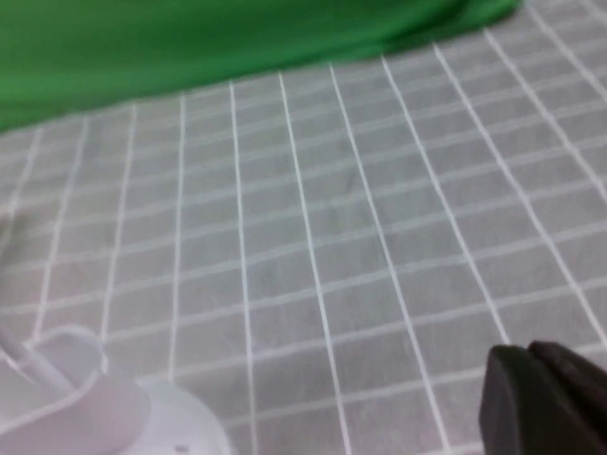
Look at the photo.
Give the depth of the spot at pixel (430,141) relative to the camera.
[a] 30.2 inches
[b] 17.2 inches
[b] 17.2 inches
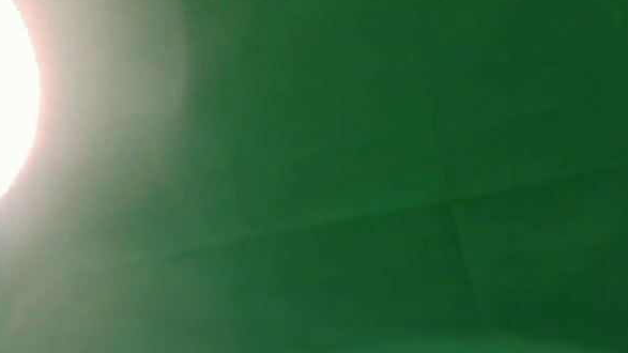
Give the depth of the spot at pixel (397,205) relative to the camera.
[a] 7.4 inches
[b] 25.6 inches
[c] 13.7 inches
[b] 25.6 inches
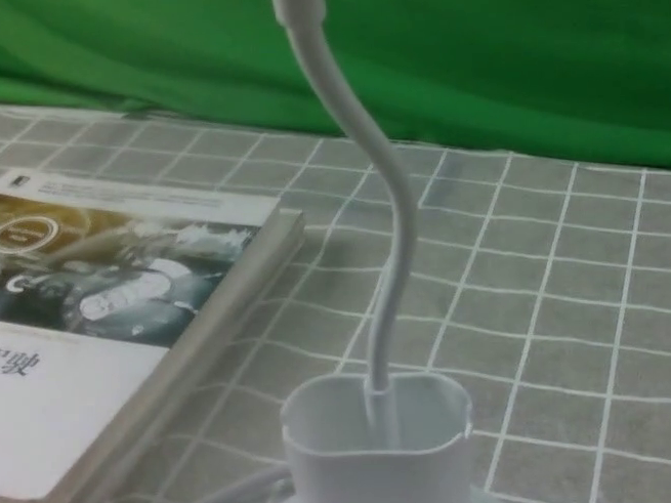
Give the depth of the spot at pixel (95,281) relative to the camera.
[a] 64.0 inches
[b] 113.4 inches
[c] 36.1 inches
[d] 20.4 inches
[d] 20.4 inches
